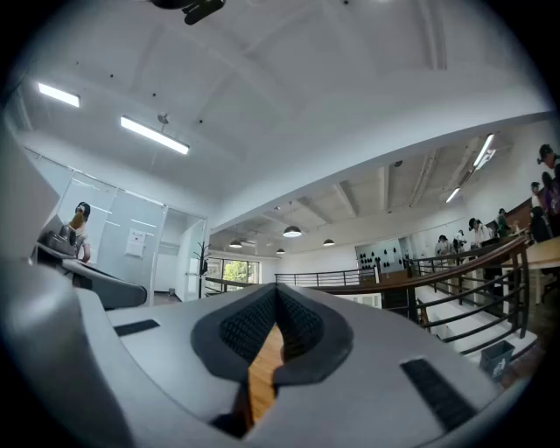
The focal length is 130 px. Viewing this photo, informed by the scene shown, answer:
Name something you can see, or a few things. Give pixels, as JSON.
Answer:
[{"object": "paper", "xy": [135, 243]}]

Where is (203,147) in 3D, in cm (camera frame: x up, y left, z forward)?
(177.5, 180.6, 272.3)

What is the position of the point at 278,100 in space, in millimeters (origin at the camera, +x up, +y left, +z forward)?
(2311, -10, 2021)

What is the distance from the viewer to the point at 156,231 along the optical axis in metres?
2.311

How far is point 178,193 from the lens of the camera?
2.917m

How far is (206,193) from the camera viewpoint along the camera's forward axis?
350.9 cm

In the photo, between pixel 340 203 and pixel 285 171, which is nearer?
pixel 285 171

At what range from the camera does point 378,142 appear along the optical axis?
1.192 meters

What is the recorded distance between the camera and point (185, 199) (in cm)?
302.3

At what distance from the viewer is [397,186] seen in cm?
406.5

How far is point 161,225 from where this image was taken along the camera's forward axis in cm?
241.6

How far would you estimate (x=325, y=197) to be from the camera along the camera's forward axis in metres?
5.200

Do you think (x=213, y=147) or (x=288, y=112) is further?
(x=213, y=147)

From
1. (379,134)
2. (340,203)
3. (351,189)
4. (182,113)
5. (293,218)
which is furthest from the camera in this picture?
(293,218)

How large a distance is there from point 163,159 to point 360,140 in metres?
4.301

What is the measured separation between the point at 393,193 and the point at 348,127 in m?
4.929

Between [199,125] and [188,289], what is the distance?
13.892 ft

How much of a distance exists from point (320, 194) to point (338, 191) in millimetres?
690
